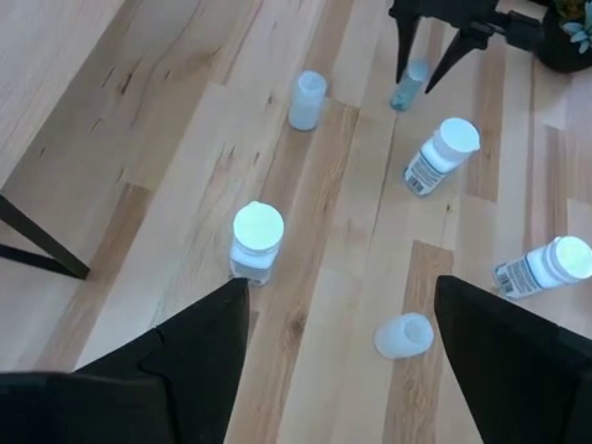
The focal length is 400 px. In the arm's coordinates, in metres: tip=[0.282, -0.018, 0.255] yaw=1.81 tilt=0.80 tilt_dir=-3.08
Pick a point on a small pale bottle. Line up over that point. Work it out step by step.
Small pale bottle: at (416, 74)
Going straight down, the gripper lands at: (264, 374)
Gap right in the image ≈ 0.146 m
Gap up in the image ≈ 0.302 m
Image right, in the arm's axes = (cos(yaw), sin(yaw)) = (cos(1.81), sin(1.81)) = (-0.237, 0.972)
Image up, in the arm's axes = (-sin(yaw), cos(yaw)) = (-0.972, -0.237)
Move = gap right * image right + gap up * image up = 0.146 * (-0.237, 0.972) + 0.302 * (-0.972, -0.237) = (-0.328, 0.070) m
Goal = tip + move = (0.282, -0.018) + (-0.328, 0.070) = (-0.046, 0.052) m
Length of the move = sqrt((-0.328)^2 + 0.070^2) = 0.335 m
Already lined up (within 0.02 m)? 0.335 >= 0.02, so no
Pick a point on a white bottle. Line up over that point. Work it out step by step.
White bottle: at (454, 142)
Going straight down, the gripper lands at: (264, 374)
Gap right in the image ≈ 0.159 m
Gap up in the image ≈ 0.196 m
Image right, in the arm's axes = (cos(yaw), sin(yaw)) = (cos(1.81), sin(1.81)) = (-0.237, 0.972)
Image up, in the arm's axes = (-sin(yaw), cos(yaw)) = (-0.972, -0.237)
Move = gap right * image right + gap up * image up = 0.159 * (-0.237, 0.972) + 0.196 * (-0.972, -0.237) = (-0.228, 0.108) m
Goal = tip + move = (0.282, -0.018) + (-0.228, 0.108) = (0.054, 0.090) m
Length of the move = sqrt((-0.228)^2 + 0.108^2) = 0.252 m
Already lined up (within 0.02 m)? 0.252 >= 0.02, so no
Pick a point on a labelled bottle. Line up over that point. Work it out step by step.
Labelled bottle: at (259, 220)
Going straight down, the gripper lands at: (264, 374)
Gap right in the image ≈ -0.016 m
Gap up in the image ≈ 0.105 m
Image right, in the arm's axes = (cos(yaw), sin(yaw)) = (cos(1.81), sin(1.81)) = (-0.237, 0.972)
Image up, in the arm's axes = (-sin(yaw), cos(yaw)) = (-0.972, -0.237)
Move = gap right * image right + gap up * image up = -0.016 * (-0.237, 0.972) + 0.105 * (-0.972, -0.237) = (-0.098, -0.040) m
Goal = tip + move = (0.282, -0.018) + (-0.098, -0.040) = (0.184, -0.058) m
Length of the move = sqrt((-0.098)^2 + (-0.040)^2) = 0.106 m
Already lined up (within 0.02 m)? 0.106 >= 0.02, so no
